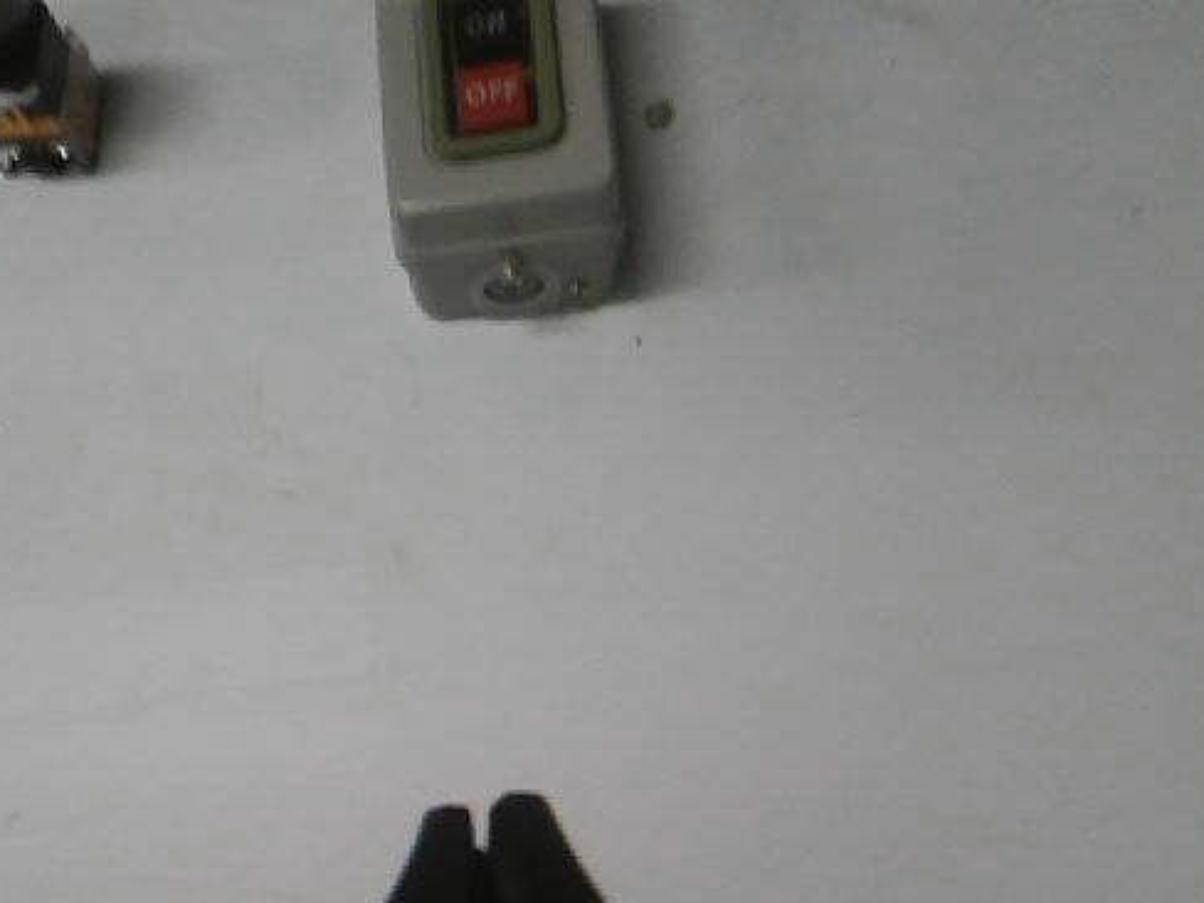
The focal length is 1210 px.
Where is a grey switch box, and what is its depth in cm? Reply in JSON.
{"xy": [502, 178], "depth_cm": 30.0}
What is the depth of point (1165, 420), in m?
0.313
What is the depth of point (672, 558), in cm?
31.3
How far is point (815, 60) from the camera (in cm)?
36.5
